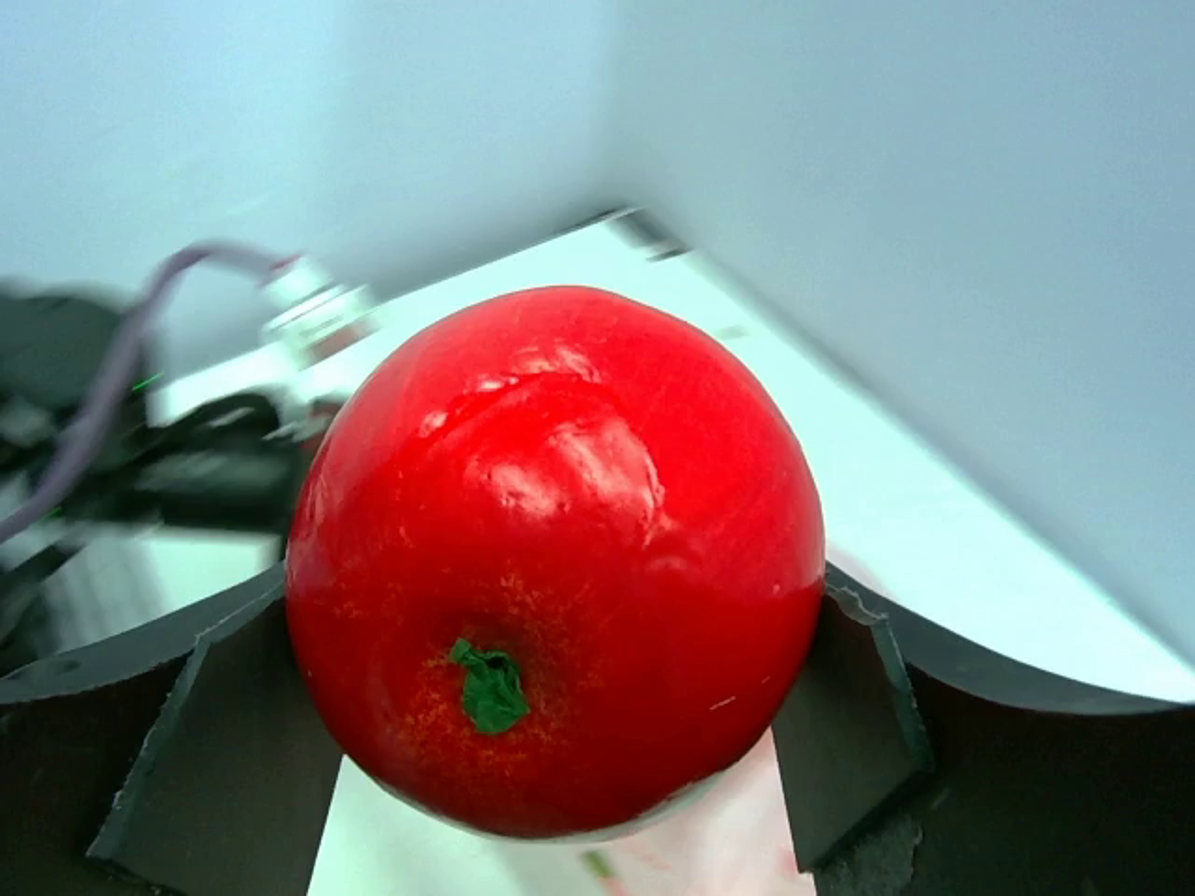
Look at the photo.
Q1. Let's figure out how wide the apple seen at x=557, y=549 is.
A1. 7.1 cm

